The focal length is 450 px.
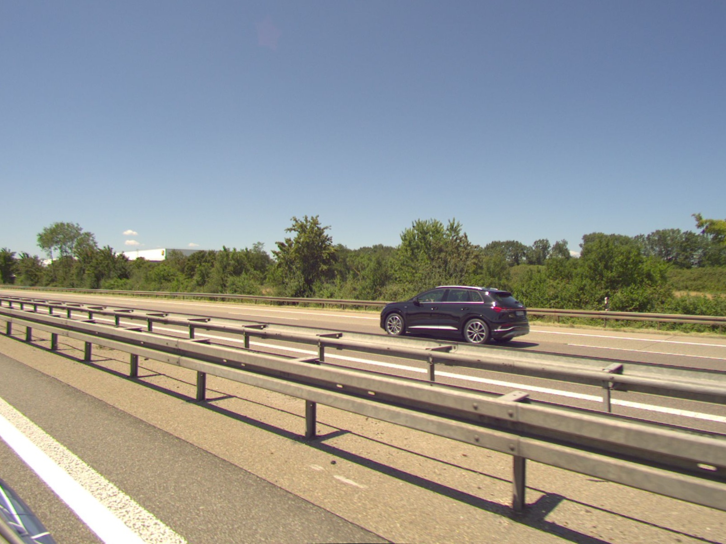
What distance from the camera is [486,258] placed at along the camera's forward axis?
27.0 m

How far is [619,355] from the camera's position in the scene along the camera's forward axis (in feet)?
35.3

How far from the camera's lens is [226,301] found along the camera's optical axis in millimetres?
42881

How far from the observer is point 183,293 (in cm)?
5089

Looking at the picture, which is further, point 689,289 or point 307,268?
point 307,268

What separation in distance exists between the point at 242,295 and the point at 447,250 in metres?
20.9

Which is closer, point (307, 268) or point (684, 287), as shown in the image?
point (684, 287)

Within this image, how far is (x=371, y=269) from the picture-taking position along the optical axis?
32.6m

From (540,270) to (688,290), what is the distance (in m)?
7.04

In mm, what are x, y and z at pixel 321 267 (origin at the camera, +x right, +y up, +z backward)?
(-3233, 377, -35648)

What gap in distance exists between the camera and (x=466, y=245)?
2876 centimetres

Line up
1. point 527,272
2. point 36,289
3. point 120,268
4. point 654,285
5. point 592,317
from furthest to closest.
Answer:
1. point 36,289
2. point 120,268
3. point 527,272
4. point 654,285
5. point 592,317

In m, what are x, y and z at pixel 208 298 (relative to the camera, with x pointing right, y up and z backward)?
(-14.00, -2.35, -40.99)

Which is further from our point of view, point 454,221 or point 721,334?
point 454,221

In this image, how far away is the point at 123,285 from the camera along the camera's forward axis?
61.8m

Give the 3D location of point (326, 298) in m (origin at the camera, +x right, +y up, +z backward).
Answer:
(-2.81, -1.99, -34.31)

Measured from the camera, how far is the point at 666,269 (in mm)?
21509

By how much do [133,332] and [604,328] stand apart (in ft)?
42.2

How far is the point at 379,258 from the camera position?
1272 inches

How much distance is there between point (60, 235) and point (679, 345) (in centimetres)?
9011

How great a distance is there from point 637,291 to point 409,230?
1690 cm

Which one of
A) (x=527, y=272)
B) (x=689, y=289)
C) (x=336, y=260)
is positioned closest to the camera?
(x=689, y=289)

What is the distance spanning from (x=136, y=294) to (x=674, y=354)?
51.8 metres
